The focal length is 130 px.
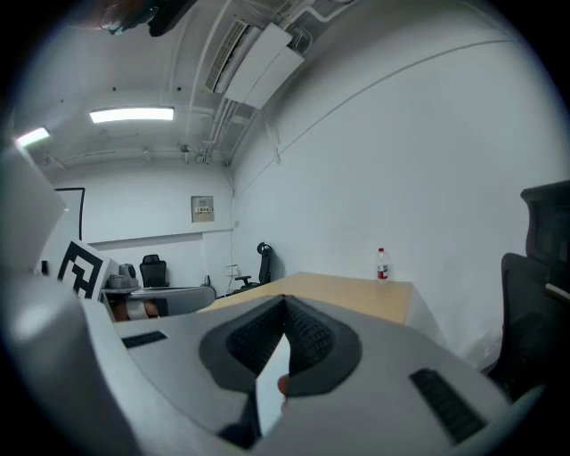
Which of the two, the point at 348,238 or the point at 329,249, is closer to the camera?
the point at 348,238

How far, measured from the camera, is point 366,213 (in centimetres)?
83.3

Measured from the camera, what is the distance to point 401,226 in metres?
0.663

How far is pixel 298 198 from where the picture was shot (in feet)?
4.368

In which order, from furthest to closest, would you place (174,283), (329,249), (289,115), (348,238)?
(174,283) > (289,115) > (329,249) > (348,238)

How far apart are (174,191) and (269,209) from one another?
82.48 inches

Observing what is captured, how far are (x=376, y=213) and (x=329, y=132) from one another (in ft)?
2.521

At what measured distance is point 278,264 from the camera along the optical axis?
1701mm

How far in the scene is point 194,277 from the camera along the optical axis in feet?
7.453

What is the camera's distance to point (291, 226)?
144.5cm

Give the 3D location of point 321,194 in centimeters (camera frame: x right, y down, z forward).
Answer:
(29.7, -28.5, 111.7)

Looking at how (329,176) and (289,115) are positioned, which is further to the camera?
(289,115)

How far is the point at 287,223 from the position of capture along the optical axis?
149.8 cm

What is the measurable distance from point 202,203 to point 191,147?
1154 millimetres

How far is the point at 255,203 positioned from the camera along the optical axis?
2.074m

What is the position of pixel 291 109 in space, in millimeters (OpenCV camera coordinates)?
(61, -1401, 1280)

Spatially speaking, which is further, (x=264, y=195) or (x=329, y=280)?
(x=264, y=195)

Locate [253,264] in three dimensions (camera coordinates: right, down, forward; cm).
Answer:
(-59.2, 66.7, 231.4)

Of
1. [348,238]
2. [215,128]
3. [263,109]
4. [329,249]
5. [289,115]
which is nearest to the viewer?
[348,238]

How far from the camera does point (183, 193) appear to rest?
7.444 ft

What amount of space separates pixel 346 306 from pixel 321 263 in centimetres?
58.6

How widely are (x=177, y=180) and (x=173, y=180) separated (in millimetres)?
91

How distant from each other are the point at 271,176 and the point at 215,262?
6.811ft
